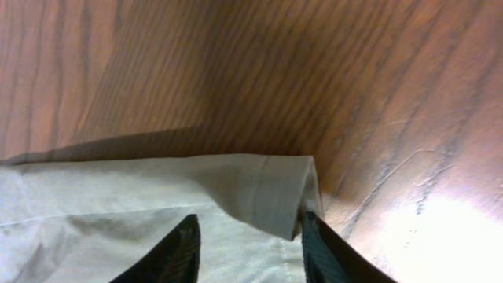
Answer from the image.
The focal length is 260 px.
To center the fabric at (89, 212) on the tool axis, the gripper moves 105 mm left and 41 mm down.
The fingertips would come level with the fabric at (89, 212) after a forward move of 59 mm.
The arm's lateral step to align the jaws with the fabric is 105 mm left.
